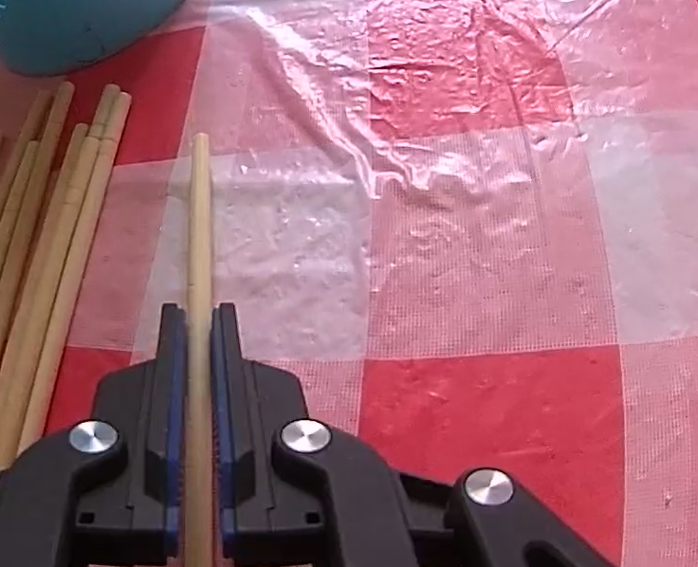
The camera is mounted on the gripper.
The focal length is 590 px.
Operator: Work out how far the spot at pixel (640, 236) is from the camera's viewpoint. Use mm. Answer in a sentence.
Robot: Along the camera's viewing axis, the spot at pixel (640, 236) is 122 millimeters out.
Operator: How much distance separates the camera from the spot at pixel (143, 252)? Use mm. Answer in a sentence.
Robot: The range from the camera to the spot at pixel (143, 252) is 145 millimeters.
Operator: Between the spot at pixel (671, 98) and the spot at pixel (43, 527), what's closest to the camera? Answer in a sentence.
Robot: The nearer to the camera, of the spot at pixel (671, 98) and the spot at pixel (43, 527), is the spot at pixel (43, 527).
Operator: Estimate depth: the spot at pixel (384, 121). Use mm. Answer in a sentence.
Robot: The spot at pixel (384, 121) is at a depth of 149 millimeters.
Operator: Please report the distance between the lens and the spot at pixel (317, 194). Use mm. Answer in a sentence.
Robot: From where the picture was taken, the spot at pixel (317, 194) is about 144 millimeters away.
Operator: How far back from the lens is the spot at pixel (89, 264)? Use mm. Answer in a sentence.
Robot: The camera depth at the spot at pixel (89, 264) is 146 millimeters.
